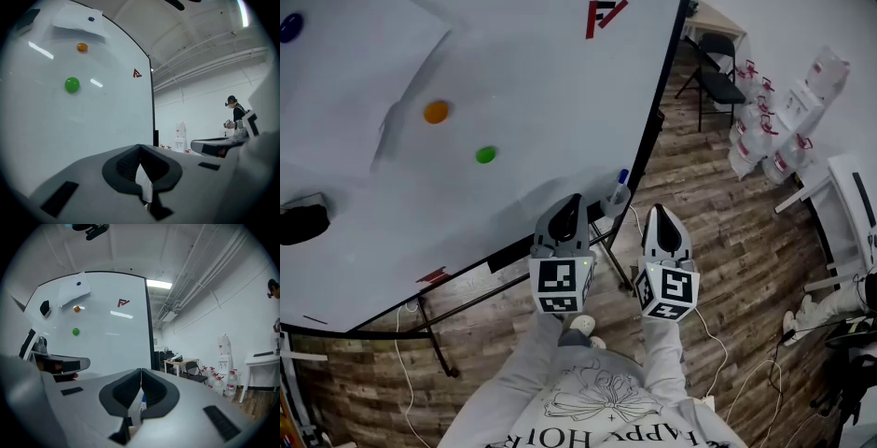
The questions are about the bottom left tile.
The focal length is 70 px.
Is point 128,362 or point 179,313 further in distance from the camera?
point 179,313

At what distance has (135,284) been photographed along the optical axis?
0.394 m

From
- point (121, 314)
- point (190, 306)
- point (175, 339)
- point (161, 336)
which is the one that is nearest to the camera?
point (121, 314)

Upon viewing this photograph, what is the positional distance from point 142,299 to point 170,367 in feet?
11.859

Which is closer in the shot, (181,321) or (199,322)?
(199,322)

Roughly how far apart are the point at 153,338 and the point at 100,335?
0.234 meters

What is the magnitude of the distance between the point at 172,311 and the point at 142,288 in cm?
292.8

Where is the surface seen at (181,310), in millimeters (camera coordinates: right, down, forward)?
(2058, -1279, 2979)

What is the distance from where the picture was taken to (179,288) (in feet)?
6.740

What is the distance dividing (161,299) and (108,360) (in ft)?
11.060

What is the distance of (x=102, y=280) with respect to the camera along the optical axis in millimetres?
321

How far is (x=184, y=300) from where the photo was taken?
1.967m

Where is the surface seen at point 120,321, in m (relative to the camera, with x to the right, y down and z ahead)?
(-0.095, -0.068, 0.293)

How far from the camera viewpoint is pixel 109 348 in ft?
0.819

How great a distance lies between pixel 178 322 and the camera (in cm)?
332.4

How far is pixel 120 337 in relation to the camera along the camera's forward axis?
0.274 m

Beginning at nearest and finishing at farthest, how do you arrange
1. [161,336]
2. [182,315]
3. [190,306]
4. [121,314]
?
[121,314], [190,306], [182,315], [161,336]

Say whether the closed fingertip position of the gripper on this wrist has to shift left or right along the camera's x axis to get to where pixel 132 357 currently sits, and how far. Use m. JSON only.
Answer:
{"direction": "left", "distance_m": 0.032}

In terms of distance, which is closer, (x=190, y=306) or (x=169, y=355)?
(x=190, y=306)

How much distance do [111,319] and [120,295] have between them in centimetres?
16.1

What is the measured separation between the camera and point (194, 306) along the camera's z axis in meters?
2.075

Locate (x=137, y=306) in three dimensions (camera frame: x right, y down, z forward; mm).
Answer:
(-22, -160, 343)

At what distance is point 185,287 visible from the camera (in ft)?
6.485

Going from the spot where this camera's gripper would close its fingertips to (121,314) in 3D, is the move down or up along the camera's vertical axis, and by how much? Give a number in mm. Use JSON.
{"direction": "up", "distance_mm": 154}

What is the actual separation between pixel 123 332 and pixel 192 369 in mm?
3145

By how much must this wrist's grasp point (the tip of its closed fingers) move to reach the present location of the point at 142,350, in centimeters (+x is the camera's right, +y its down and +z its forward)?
(1.2, 1.3, 18.2)

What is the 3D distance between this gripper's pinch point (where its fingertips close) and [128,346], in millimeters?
175
